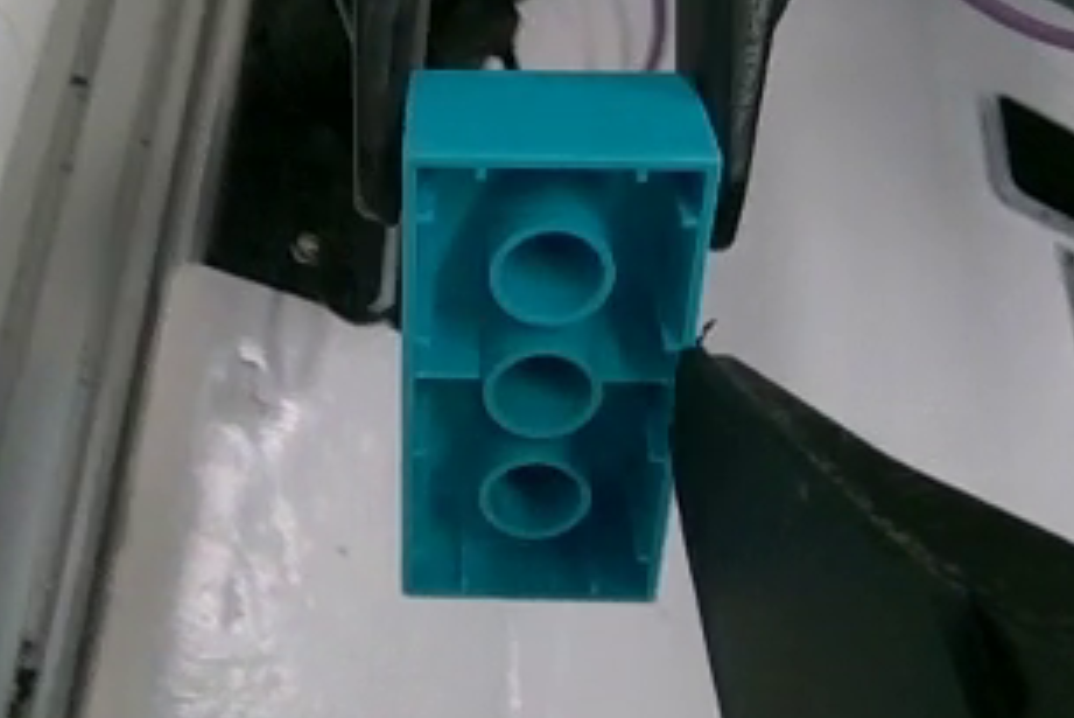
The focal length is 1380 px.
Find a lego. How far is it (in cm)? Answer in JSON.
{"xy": [550, 334], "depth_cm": 14.7}
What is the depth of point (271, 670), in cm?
44.8
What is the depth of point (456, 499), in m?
0.166
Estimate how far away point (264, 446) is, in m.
0.483
